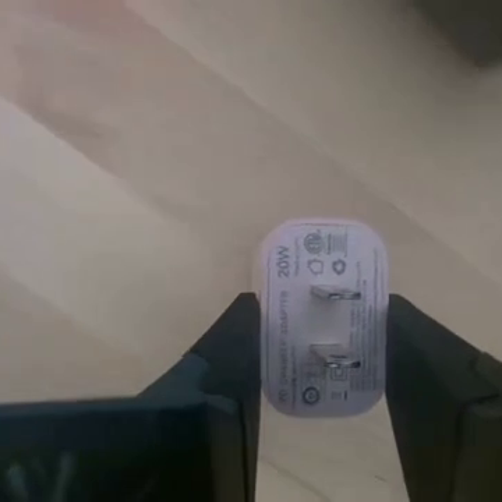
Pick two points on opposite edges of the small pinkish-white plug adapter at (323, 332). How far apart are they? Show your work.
True size ~ 4.2 cm
Edge pixels: (323, 219), (323, 416)
Apparent size = 416 - 219 = 197 px
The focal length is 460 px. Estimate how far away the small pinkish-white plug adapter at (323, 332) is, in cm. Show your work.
Depth = focal length * true size / apparent size = 460 * 4.2 / 197 = 9.8 cm
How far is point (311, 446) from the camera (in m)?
0.148
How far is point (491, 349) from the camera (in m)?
0.153
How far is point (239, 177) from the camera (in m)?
0.149
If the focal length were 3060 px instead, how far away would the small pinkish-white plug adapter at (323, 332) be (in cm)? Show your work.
Depth = focal length * true size / apparent size = 3060 * 4.2 / 197 = 65.2 cm
